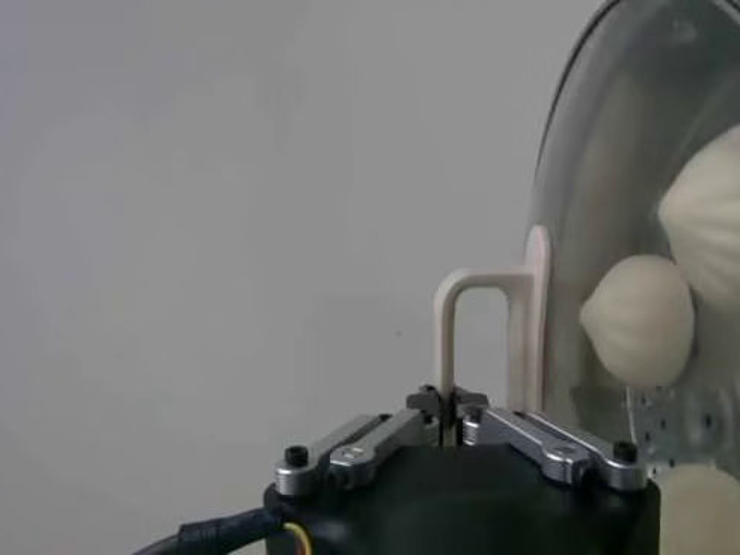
Input: What distance separates the spot at [76, 195] from the camera? Reply in plain English.
Output: Roughly 57.1 centimetres from the viewpoint.
Input: What's the depth to the spot at [53, 36]? Reply in plain English.
Output: Maybe 55.0 centimetres.
Input: does the camera sit more than 86 centimetres from the spot at [151, 528]
Reply YES or NO.
Output: NO
Input: What is the distance between the camera and the spot at [36, 35]? Reply in plain English.
Output: It's about 55.2 centimetres away.
Input: What distance is the spot at [278, 427] from the camera at? Reply in plain English.
Output: Looks like 58.0 centimetres.
Input: I want to know how far the spot at [23, 62] is from the spot at [53, 36]. Reply in plain English.
Output: Looks like 4.3 centimetres.
